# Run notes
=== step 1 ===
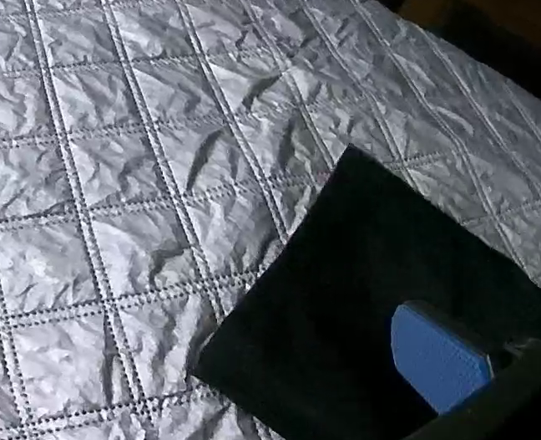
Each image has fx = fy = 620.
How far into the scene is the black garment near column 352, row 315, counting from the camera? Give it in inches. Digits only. 12.1
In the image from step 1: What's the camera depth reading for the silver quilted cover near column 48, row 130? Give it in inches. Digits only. 12.2
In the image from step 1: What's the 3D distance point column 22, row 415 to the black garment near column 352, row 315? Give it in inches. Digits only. 6.4
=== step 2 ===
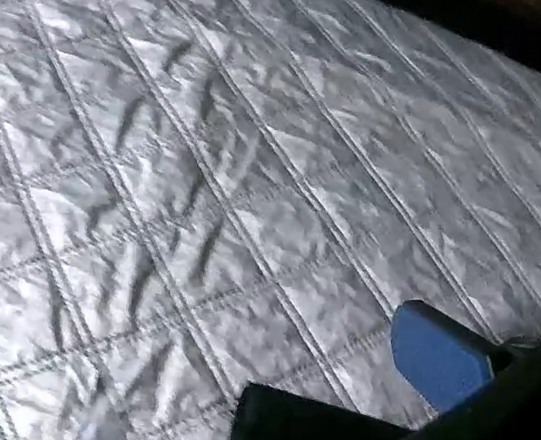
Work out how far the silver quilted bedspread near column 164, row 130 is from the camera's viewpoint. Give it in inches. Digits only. 13.7
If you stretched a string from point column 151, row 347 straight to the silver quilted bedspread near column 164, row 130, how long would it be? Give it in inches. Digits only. 5.1
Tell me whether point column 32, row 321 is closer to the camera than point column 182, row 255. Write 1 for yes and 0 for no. 1
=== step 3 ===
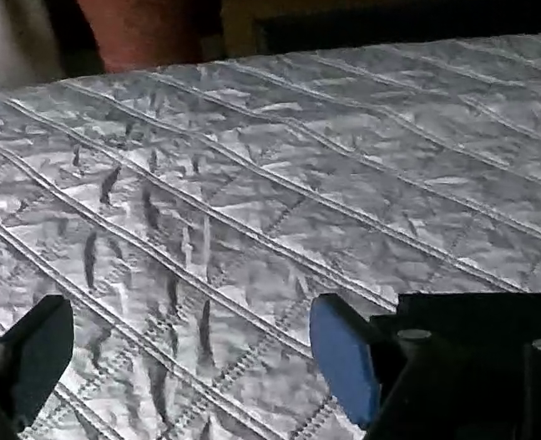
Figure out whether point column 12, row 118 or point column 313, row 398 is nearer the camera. point column 313, row 398
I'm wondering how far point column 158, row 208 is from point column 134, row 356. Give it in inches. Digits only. 4.4
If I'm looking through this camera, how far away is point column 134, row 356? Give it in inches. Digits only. 12.2
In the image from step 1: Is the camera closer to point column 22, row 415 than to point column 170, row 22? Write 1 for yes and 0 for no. 1
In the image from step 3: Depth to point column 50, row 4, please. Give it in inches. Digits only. 38.3
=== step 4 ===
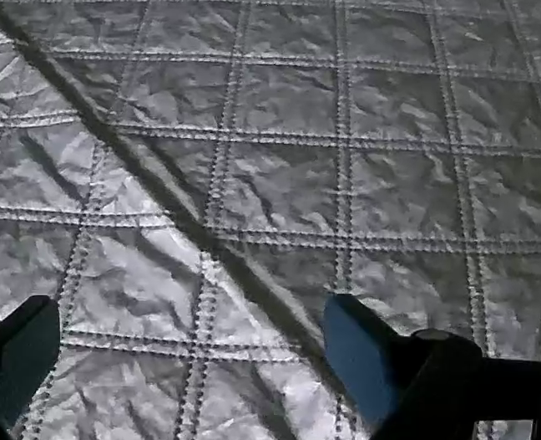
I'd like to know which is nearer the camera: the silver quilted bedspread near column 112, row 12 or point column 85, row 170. point column 85, row 170
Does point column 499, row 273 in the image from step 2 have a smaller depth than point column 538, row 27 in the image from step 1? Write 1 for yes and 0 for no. 1
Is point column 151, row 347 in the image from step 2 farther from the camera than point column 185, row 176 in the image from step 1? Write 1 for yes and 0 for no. 0
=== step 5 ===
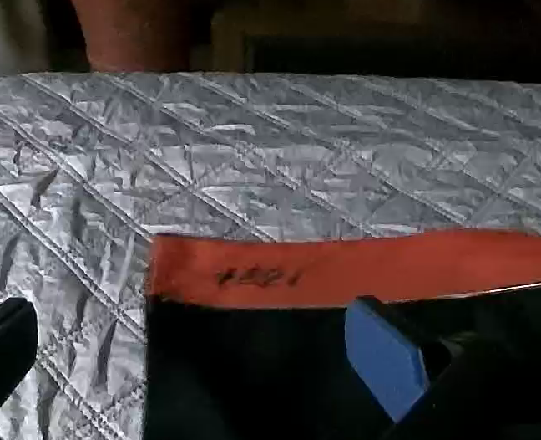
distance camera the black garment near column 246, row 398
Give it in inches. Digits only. 11.1
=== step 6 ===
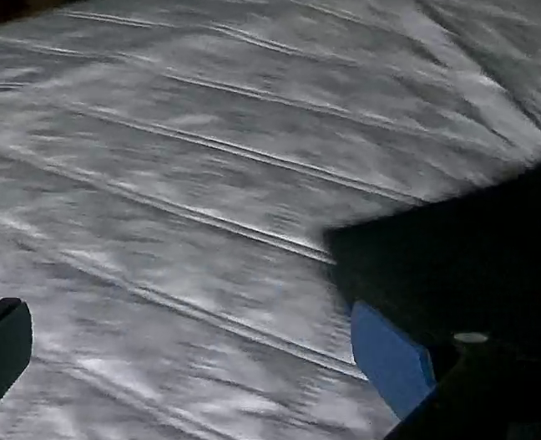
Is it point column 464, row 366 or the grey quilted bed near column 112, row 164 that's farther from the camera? grey quilted bed near column 112, row 164
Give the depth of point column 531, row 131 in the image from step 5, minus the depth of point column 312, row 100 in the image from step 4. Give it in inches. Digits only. 7.6
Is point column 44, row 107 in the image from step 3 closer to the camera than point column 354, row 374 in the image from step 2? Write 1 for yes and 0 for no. 0
